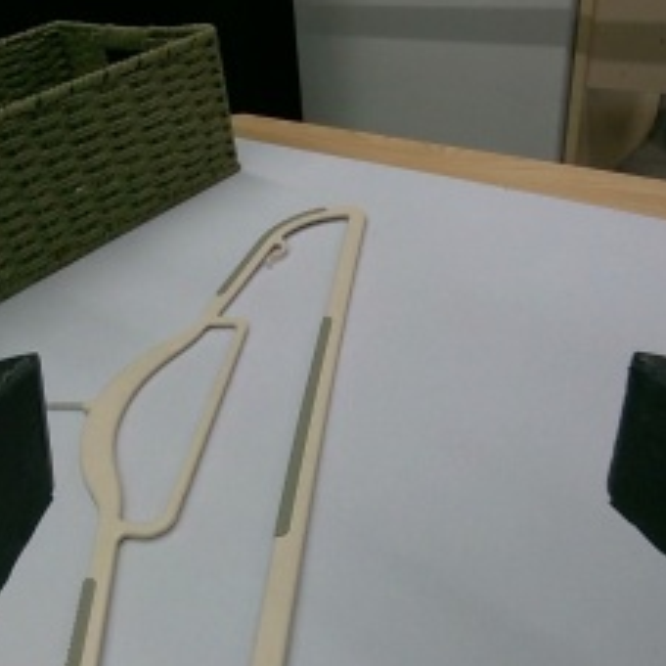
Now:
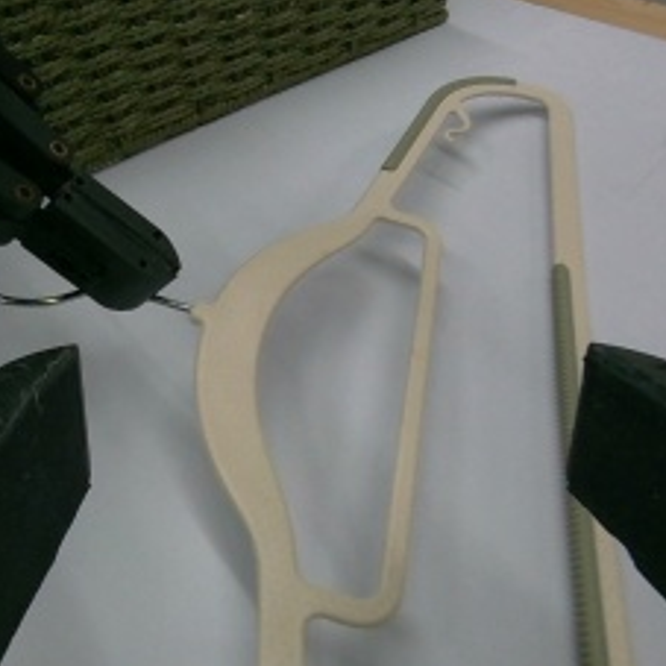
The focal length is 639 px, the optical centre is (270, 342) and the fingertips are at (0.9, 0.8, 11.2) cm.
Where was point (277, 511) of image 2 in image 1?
[114, 489]
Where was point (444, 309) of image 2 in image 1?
[241, 360]
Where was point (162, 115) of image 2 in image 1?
[30, 265]
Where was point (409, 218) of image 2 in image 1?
[229, 321]
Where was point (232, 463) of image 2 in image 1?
[93, 473]
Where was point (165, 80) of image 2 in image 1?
[29, 240]
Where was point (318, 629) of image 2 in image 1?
[127, 548]
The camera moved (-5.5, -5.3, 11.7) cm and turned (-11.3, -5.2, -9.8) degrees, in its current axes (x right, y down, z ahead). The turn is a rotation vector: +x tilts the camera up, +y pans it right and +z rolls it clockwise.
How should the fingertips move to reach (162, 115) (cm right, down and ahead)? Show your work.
Match in image 1: (30, 265)
Lens distortion: small
Corrected for the turn = (30, 265) rotated by (11.3, 5.2, 9.8) degrees = (112, 101)
Disparity in x = 112 - 162 = -50 px
Pixels from centre = 112 - 270 = -158 px
Depth = (focal length * move right - pixels from centre * move ahead) / disparity = (639 * (-5.5) - (-158) * 11.7) / (-50) = (-3514.5 - (-1848.6)) / (-50) = -1665.9 / (-50) = 33.3 cm
Right of the camera = (x - centre x) * depth / focal length = (162 - 270) * 33.3 / 639 = -5.6 cm
Down from the camera = (y - centre y) * depth / focal length = (115 - 342) * 33.3 / 639 = -11.8 cm
Offset = (right, down, depth) - fingertips = (-5.6, -11.8, 33.3) - (0.9, 0.8, 11.2) = (-6.5, -12.6, 22.1) cm
Would the fingertips close on that exact spot? no
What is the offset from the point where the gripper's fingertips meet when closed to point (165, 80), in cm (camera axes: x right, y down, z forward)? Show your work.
Match in image 1: (29, 240)
Lens distortion: small
Corrected for the turn = (29, 240) rotated by (11.3, 5.2, 9.8) degrees = (113, 74)
Disparity in x = 113 - 165 = -52 px
Pixels from centre = 113 - 270 = -157 px
Depth = (focal length * move right - pixels from centre * move ahead) / disparity = (639 * (-5.5) - (-157) * 11.7) / (-52) = (-3514.5 - (-1836.9)) / (-52) = -1677.6 / (-52) = 32.3 cm
Right of the camera = (x - centre x) * depth / focal length = (165 - 270) * 32.3 / 639 = -5.3 cm
Down from the camera = (y - centre y) * depth / focal length = (80 - 342) * 32.3 / 639 = -13.2 cm
Offset = (right, down, depth) - fingertips = (-5.3, -13.2, 32.3) - (0.9, 0.8, 11.2) = (-6.2, -14.0, 21.1) cm
Would the fingertips close on that exact spot? no
